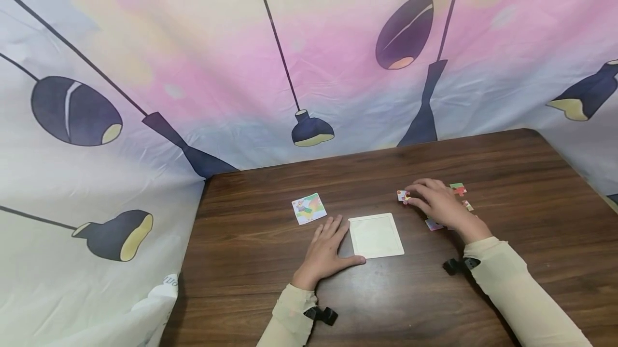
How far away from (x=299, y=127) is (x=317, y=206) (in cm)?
23.8

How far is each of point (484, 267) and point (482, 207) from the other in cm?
19.6

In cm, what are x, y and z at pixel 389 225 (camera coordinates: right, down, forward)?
(17.5, 14.1, 54.3)

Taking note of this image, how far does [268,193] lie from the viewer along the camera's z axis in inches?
26.25

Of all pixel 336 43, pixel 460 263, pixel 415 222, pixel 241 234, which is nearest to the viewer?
pixel 336 43

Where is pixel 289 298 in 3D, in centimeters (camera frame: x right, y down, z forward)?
(-5.0, 26.2, 42.7)

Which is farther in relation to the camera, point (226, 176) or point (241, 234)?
point (226, 176)

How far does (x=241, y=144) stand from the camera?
2.052 ft

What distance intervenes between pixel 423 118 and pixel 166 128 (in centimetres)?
62.4

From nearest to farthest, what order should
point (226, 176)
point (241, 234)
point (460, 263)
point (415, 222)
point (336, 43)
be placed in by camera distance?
1. point (336, 43)
2. point (460, 263)
3. point (415, 222)
4. point (241, 234)
5. point (226, 176)

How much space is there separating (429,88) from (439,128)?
0.169 metres

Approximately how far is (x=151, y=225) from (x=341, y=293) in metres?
0.447

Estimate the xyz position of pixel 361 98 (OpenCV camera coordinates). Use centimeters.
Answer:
(10.2, -18.4, 50.7)

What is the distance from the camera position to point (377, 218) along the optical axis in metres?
0.561

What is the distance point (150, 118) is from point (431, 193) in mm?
622

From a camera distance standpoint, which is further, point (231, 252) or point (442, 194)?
point (231, 252)

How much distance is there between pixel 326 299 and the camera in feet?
1.565

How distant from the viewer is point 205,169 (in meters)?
0.692

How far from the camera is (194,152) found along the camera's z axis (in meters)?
0.607

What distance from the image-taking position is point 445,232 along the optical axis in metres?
0.522

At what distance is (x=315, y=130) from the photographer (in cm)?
58.6

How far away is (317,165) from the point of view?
0.709 metres

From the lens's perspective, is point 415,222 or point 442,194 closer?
point 442,194
